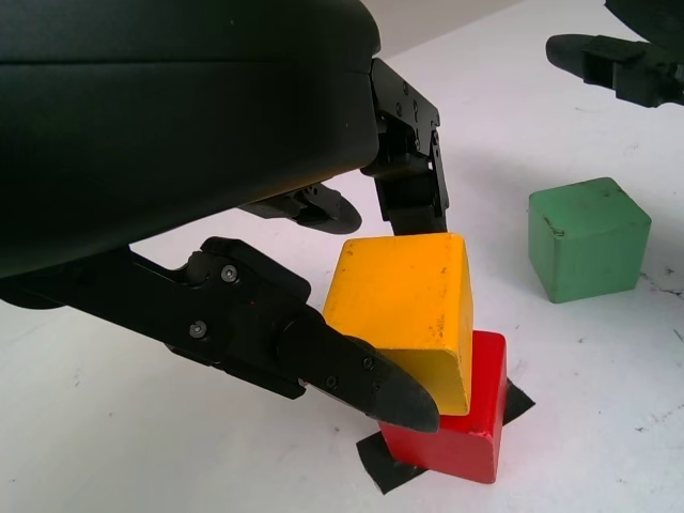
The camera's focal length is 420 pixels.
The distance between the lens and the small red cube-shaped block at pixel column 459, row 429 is 5.9 in.
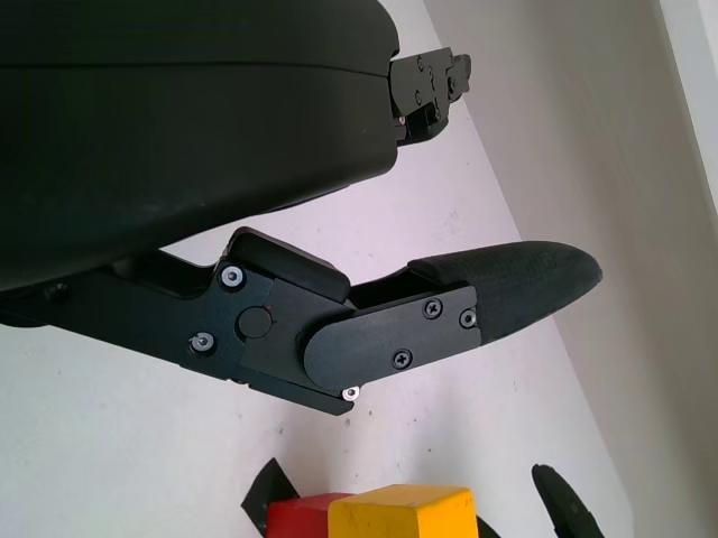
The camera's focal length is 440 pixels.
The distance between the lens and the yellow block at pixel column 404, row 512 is 6.7 in.
